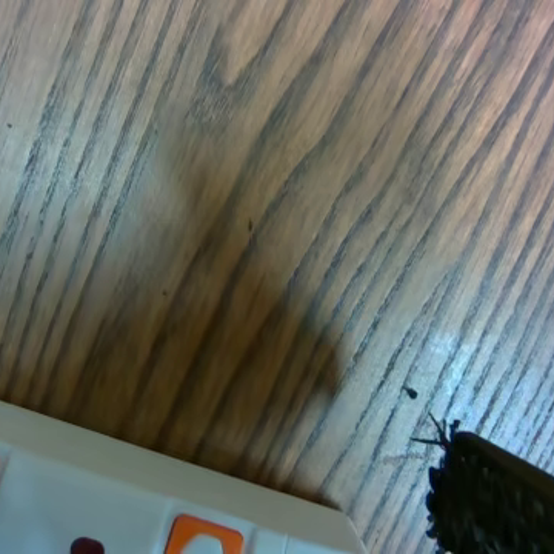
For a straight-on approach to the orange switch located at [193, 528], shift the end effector 0.2 cm left and 2.0 cm down.
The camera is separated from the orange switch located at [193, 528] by 10.4 cm.
